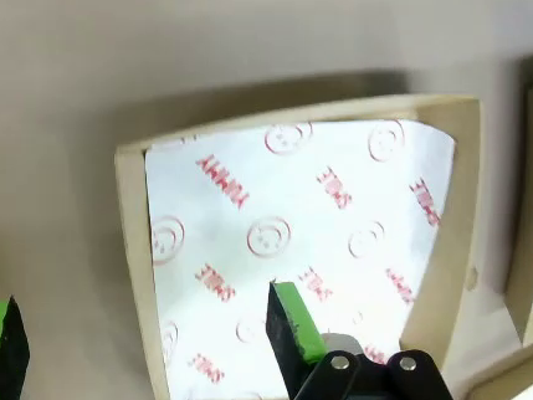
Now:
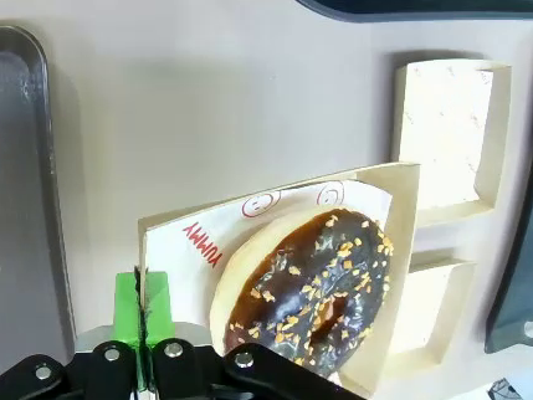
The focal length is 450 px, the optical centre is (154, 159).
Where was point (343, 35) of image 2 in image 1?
[454, 35]
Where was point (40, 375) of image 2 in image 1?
on the gripper
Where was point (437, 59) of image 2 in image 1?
out of view
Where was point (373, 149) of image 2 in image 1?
[496, 226]
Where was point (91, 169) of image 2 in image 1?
hidden
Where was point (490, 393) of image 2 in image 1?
out of view
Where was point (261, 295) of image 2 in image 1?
out of view
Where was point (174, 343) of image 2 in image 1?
on the gripper
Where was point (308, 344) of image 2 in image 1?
out of view
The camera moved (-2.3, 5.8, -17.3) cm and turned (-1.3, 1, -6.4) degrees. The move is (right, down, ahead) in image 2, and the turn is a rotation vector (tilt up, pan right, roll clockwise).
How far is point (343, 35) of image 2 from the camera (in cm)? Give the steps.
Same point in image 1: (454, 35)
Lens distortion: too large to triangulate
Depth by eye ≈ 32.9 cm
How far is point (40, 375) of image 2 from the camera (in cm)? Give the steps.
Same point in image 1: it moves with the camera, so can't triangulate
Depth by eye ≈ 9.2 cm
